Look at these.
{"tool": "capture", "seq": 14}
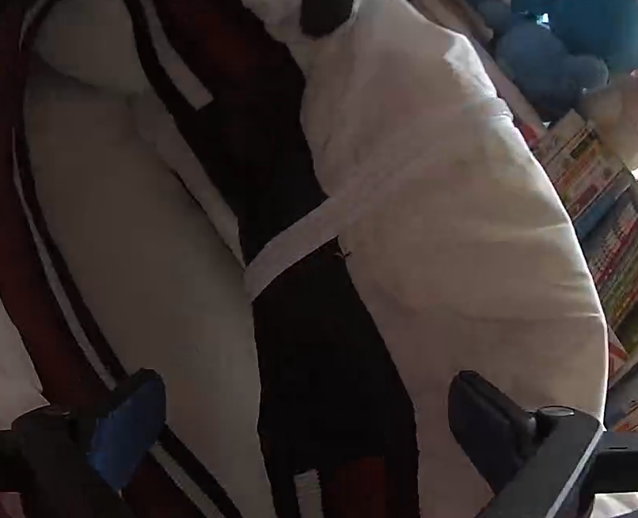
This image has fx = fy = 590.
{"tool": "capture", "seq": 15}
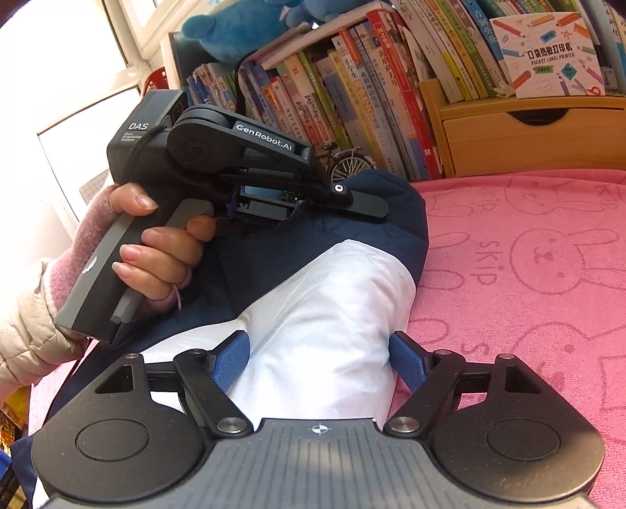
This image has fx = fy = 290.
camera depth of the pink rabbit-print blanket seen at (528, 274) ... 16.0 cm.
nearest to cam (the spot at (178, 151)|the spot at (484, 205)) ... The spot at (178, 151).
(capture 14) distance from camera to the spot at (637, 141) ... 58.2 cm.
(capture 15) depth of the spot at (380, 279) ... 14.9 cm.
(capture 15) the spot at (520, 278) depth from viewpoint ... 16.1 cm.
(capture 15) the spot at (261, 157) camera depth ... 15.0 cm.
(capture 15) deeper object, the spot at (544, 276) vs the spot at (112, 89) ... The spot at (112, 89).
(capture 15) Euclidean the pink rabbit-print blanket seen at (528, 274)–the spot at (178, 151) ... 23.1 cm.
